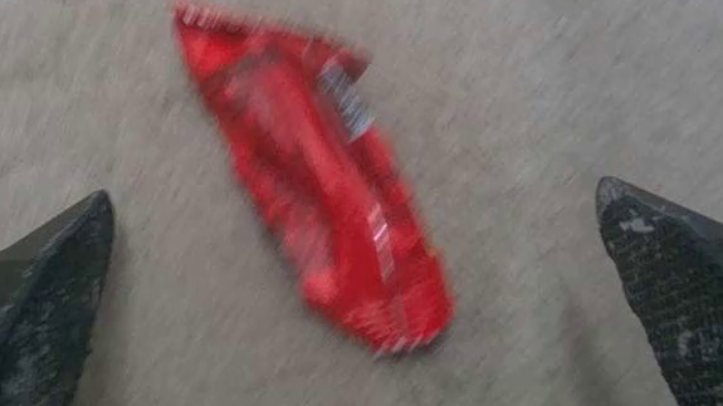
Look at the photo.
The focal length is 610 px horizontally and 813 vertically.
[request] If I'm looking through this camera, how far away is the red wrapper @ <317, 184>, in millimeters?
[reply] 132 mm
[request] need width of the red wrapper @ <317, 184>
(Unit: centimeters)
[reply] 3.2 cm
